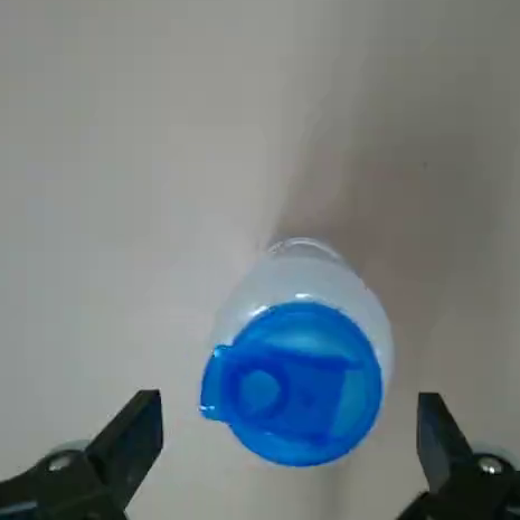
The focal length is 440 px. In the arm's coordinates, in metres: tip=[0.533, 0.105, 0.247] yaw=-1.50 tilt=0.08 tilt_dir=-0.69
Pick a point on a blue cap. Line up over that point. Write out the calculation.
Blue cap: at (292, 384)
Spot straight below the gripper: (292, 387)
Gap right in the picture ≈ 0.000 m
Gap up in the picture ≈ 0.001 m
Picture right, in the arm's axes = (cos(yaw), sin(yaw)) = (cos(-1.50), sin(-1.50)) = (0.071, -0.997)
Picture up, in the arm's axes = (-sin(yaw), cos(yaw)) = (0.997, 0.071)
Move = gap right · picture right + gap up · picture up = 0.000 · (0.071, -0.997) + 0.001 · (0.997, 0.071) = (0.001, 0.000) m
Goal = tip + move = (0.533, 0.105) + (0.001, 0.000) = (0.534, 0.105) m
Distance to move = √(0.001² + 0.000²) = 0.001 m
Already lined up (within 0.02 m)? 0.001 < 0.02, so yes
